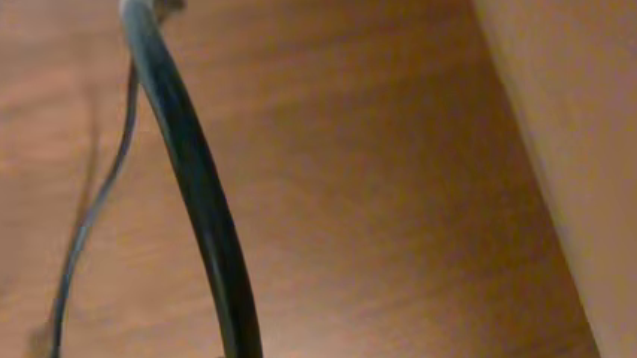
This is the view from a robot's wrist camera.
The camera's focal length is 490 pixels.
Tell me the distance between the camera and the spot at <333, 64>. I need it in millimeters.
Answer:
427 mm
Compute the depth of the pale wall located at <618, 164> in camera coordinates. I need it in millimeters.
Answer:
394 mm
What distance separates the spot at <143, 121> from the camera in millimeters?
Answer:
373 mm
